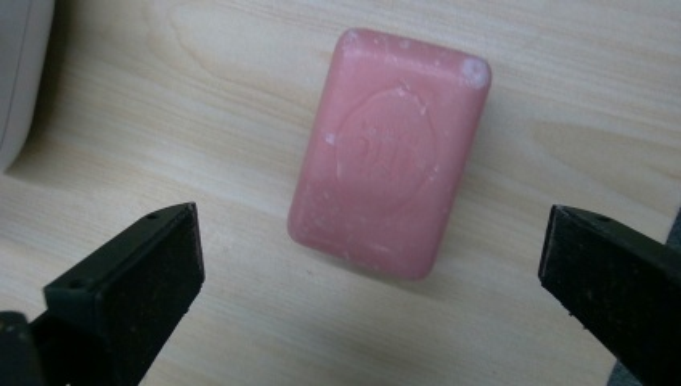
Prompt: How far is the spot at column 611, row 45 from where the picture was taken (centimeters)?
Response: approximately 13cm

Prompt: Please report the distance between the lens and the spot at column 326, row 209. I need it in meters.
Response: approximately 0.12m

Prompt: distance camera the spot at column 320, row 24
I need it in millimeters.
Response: approximately 143mm

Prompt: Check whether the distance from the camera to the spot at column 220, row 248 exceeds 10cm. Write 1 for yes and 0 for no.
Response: 1

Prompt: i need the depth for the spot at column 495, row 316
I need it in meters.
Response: approximately 0.14m

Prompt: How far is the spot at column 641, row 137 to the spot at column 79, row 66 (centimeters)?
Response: approximately 24cm

